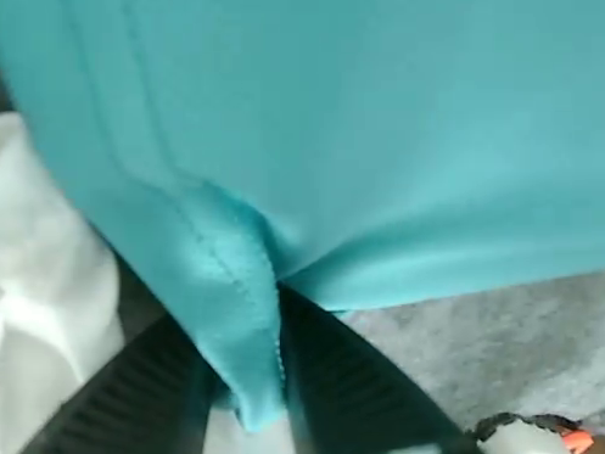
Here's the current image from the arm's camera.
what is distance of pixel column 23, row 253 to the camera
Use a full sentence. Pixel column 23, row 253 has a depth from the camera of 7.6 cm.
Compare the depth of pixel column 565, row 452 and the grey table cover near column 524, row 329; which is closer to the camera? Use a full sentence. Comparing pixel column 565, row 452 and the grey table cover near column 524, row 329, the smaller distance from the camera belongs to the grey table cover near column 524, row 329.
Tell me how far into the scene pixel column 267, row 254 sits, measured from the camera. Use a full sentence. The range from the camera to pixel column 267, row 254 is 10.7 cm.
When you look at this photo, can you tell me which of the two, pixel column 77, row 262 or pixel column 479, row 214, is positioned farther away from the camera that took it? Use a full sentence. Of pixel column 77, row 262 and pixel column 479, row 214, the camera is farther from pixel column 479, row 214.
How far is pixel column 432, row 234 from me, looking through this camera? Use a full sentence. The range from the camera to pixel column 432, row 234 is 11.9 cm.
